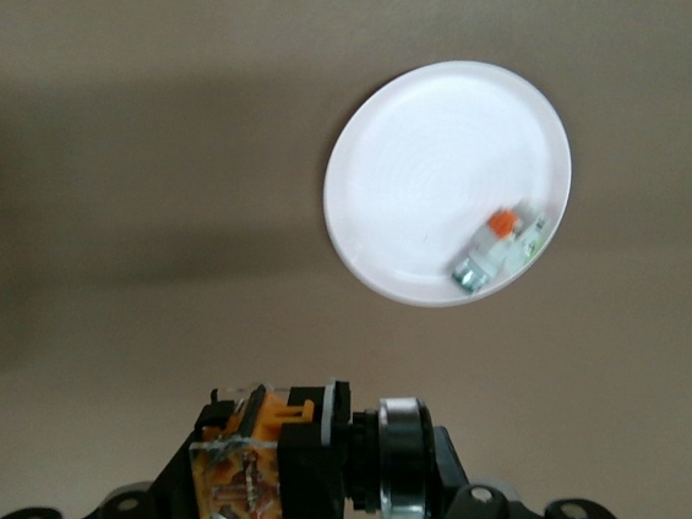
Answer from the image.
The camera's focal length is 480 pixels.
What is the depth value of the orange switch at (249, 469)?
4.8 in
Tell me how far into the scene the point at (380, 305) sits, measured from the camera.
16.1 in
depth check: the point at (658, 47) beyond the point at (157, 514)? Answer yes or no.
yes
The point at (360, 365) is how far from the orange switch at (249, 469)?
12.4 in
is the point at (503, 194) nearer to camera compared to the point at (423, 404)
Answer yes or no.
no
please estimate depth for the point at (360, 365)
17.0 in
